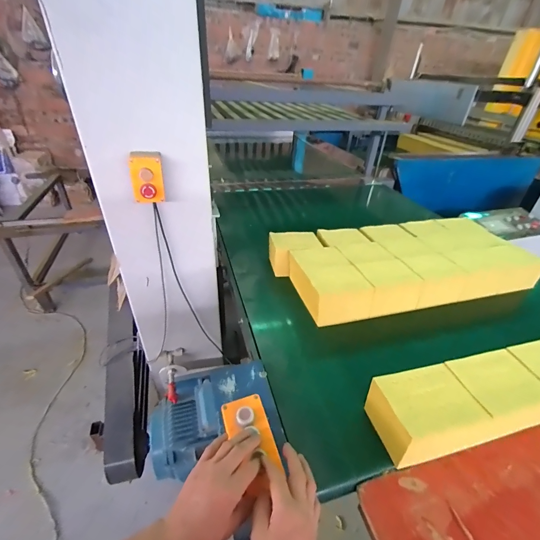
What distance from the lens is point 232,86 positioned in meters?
1.819

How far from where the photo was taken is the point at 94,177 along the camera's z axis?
0.748 metres

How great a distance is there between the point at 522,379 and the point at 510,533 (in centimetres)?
25.2

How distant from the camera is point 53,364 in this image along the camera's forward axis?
1.728 m

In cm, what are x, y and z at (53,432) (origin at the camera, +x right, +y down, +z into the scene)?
(-95.8, 71.8, 129.8)

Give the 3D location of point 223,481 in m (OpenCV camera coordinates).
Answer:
(-0.061, 0.278, 0.384)

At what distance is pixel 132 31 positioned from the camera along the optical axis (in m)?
0.650

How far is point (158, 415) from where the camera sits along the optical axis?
1048mm

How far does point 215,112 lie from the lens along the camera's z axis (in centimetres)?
161.3

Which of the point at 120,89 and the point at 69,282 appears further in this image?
the point at 69,282

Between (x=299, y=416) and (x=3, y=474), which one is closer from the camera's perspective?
(x=299, y=416)

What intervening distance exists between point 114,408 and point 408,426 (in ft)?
3.341

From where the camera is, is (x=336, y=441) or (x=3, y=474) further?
(x=3, y=474)

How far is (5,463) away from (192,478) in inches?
64.19

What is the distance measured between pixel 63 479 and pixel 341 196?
2.077 meters

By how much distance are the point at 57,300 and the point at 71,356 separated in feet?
1.311

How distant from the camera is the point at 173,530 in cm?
35.0

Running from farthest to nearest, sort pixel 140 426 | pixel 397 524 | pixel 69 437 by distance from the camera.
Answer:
1. pixel 69 437
2. pixel 140 426
3. pixel 397 524

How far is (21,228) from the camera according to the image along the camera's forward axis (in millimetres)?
1656

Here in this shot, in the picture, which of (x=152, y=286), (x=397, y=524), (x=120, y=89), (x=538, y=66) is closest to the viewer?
(x=397, y=524)

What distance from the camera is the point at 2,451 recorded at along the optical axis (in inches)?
56.18

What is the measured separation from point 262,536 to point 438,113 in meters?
2.684

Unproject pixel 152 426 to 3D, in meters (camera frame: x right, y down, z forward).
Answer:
(-0.412, 0.552, 1.031)
